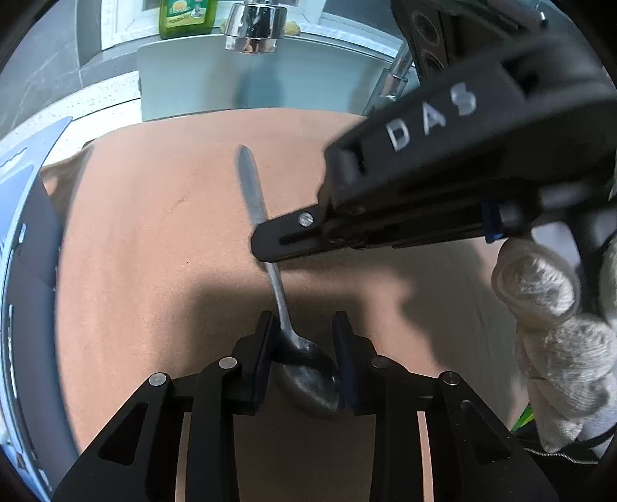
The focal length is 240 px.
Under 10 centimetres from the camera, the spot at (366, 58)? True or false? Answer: False.
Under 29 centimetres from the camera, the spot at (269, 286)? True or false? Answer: True.
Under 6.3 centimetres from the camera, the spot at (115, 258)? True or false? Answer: False.
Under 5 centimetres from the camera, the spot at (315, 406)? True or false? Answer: False.
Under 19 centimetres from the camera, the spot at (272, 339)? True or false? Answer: True.
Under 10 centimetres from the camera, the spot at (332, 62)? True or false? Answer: False.
